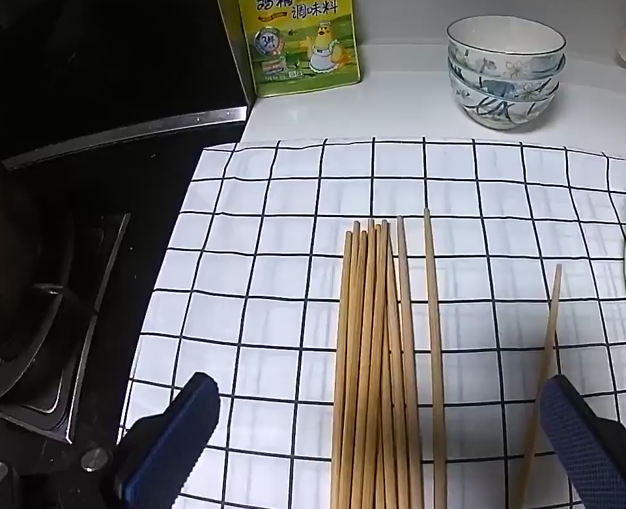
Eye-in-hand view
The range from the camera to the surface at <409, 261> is 31.0 cm.
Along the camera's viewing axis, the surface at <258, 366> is 28.4 cm out.
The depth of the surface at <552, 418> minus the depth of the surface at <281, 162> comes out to -29.1 cm.
